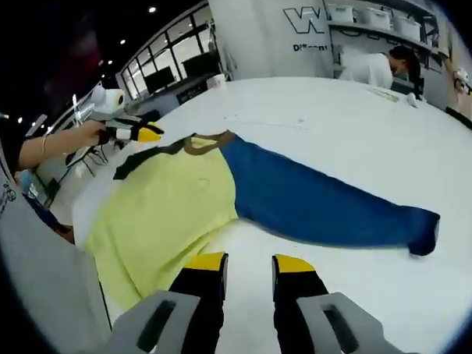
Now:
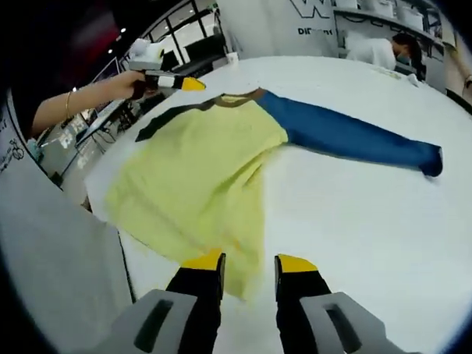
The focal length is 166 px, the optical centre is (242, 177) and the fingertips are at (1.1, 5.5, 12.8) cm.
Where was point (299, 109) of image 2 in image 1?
[267, 163]
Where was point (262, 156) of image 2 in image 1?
[208, 236]
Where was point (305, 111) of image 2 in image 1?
[272, 166]
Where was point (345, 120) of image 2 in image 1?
[318, 181]
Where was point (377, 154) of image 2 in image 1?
[352, 232]
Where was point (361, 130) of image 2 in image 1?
[336, 196]
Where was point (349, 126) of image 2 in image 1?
[323, 191]
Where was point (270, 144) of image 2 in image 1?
[218, 222]
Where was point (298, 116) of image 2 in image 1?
[261, 176]
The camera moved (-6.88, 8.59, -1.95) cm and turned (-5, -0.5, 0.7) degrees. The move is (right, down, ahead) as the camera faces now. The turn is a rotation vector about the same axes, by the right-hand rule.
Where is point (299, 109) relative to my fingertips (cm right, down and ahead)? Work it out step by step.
Same point in image 1: (267, 163)
Lens distortion: too large to triangulate
Estimated depth ≈ 29.0 cm
Right of the camera ≈ 11.2 cm
Down from the camera ≈ -13.3 cm
Offset = (right, down, depth) - fingertips = (11.2, -13.3, 29.0) - (1.1, 5.5, 12.8) = (10.1, -18.8, 16.2) cm
If I closed now, would that point be between the fingertips? no
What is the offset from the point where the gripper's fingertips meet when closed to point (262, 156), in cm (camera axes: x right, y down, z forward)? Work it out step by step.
Same point in image 1: (208, 236)
Lens distortion: small
Without the rotation = (208, 236) rotated by (5, 0.5, -0.7) degrees = (211, 220)
Shift in y = 220 - 156 = 64 px
Pixels from centre = 220 - 177 = 43 px
Depth = (focal length × move down - pixels from centre × move ahead) / shift = (166 × 8.59 - 43 × (-1.95)) / 64 = (1425.94 - (-83.85)) / 64 = 1509.79 / 64 = 23.6 cm
Right of the camera = (x - centre x) × depth / focal length = (262 - 242) × 23.6 / 166 = 2.8 cm
Down from the camera = (y - centre y) × depth / focal length = (156 - 177) × 23.6 / 166 = -3.0 cm
Offset = (right, down, depth) - fingertips = (2.8, -3.0, 23.6) - (1.1, 5.5, 12.8) = (1.7, -8.5, 10.8) cm
If I closed now, would that point be between the fingertips? no
